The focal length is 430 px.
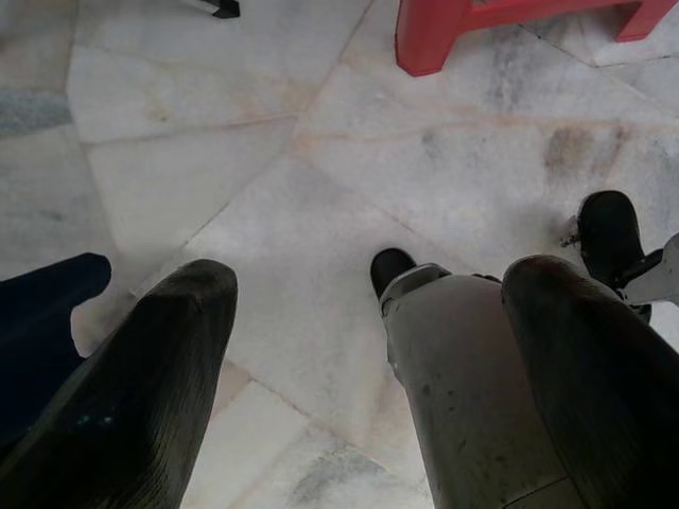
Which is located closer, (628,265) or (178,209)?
(628,265)

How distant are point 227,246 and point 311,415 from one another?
27.5cm

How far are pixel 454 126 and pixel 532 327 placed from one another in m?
0.560

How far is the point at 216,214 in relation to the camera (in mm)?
627

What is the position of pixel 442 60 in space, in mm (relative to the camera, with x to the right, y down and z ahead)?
(127, -253, 565)

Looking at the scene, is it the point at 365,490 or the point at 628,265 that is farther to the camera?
the point at 365,490

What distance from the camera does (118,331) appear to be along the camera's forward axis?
6.6 centimetres

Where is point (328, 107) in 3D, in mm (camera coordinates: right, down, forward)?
(-25, -206, 609)

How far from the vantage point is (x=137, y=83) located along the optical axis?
62.5 cm

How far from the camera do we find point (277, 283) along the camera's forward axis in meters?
0.625

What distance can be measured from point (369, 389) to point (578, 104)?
0.493 m

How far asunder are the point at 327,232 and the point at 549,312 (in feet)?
1.777

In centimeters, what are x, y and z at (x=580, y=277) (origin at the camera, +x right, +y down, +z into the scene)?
(4.5, 0.5, 8.3)

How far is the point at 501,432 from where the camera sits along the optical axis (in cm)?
9.6

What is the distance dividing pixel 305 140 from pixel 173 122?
196 millimetres

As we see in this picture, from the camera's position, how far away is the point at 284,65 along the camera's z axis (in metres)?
0.610

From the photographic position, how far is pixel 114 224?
0.639 m

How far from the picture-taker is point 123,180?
634mm

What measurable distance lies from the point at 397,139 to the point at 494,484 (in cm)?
55.7

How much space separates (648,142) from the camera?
58.5 centimetres
